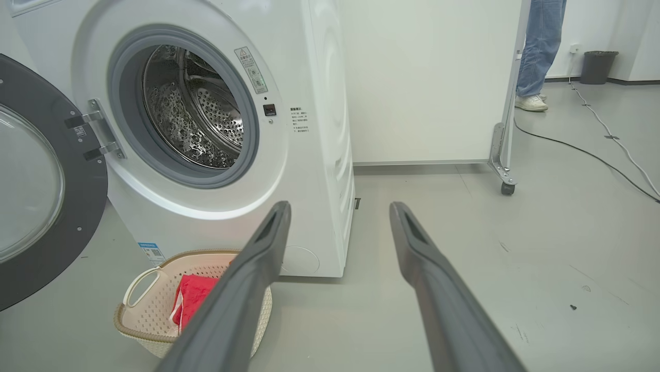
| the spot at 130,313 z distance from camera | 48.3 centimeters |
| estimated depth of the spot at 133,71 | 47.3 centimeters |
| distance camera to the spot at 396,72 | 91.3 centimeters |
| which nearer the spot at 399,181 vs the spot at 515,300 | the spot at 515,300 |
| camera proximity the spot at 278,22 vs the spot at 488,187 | the spot at 278,22 |
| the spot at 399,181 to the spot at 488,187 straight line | 33.5 centimeters |
